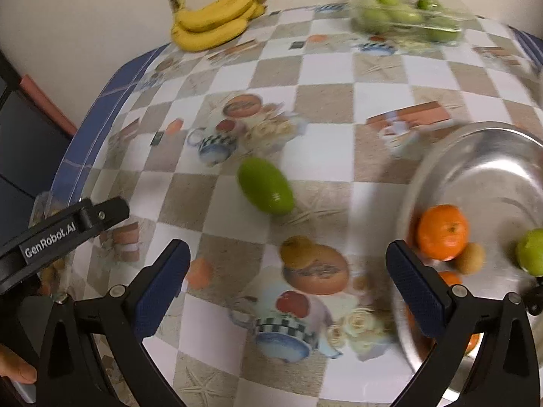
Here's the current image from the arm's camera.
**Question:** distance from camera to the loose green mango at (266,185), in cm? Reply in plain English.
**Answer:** The z-distance from the camera to the loose green mango at (266,185) is 17.8 cm.

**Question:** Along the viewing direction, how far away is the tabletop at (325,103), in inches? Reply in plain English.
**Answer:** The camera sees the tabletop at (325,103) at a depth of 9.4 in.

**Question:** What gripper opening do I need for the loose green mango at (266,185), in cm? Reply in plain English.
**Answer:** A grasp on the loose green mango at (266,185) requires a jaw opening of about 3.4 cm.

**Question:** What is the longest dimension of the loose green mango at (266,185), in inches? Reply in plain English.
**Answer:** Taking its longest dimension, the loose green mango at (266,185) measures about 2.2 in.

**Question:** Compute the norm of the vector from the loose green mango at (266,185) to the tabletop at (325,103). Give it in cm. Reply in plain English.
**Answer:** The straight-line distance between the loose green mango at (266,185) and the tabletop at (325,103) is 11.9 cm.

